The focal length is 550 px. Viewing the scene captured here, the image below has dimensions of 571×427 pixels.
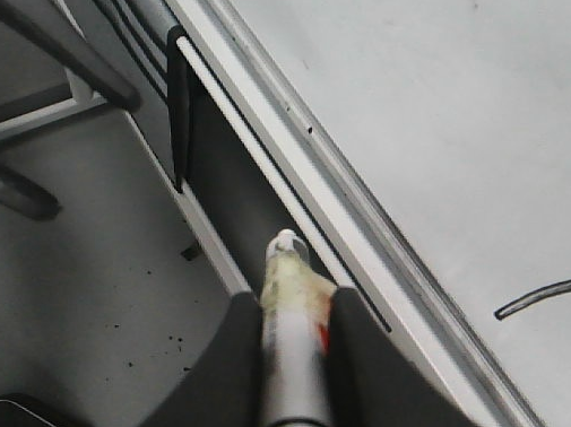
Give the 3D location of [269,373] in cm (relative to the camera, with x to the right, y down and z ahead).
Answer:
(-0.3, 2.7, 9.7)

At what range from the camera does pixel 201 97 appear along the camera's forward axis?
1.714 ft

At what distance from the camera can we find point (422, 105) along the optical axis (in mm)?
224

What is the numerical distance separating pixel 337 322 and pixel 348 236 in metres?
0.24

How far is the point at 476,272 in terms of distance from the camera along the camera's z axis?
243mm

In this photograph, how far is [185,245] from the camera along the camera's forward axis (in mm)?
1169

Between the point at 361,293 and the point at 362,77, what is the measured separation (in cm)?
16.8

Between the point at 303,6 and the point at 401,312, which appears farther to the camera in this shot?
the point at 401,312

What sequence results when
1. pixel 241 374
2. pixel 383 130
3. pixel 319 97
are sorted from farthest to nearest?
pixel 319 97, pixel 383 130, pixel 241 374

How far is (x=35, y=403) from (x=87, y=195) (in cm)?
42.6

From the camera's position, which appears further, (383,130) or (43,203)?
(383,130)

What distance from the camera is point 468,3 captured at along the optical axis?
182mm

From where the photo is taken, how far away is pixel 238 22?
0.34 metres

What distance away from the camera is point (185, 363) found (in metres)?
1.06

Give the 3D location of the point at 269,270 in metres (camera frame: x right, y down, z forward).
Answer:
(-0.004, 0.016, 0.154)

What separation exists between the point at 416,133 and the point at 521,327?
0.302 feet

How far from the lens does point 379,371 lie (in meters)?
0.08

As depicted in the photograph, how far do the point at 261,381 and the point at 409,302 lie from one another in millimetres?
246

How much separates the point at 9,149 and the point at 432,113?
3.876 feet

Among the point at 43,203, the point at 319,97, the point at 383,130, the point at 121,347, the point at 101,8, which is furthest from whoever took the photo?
the point at 121,347

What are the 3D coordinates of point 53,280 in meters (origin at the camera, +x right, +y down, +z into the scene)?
(-0.446, 0.128, 1.094)

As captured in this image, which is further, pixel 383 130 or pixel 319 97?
pixel 319 97

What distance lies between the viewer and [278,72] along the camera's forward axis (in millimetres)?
321
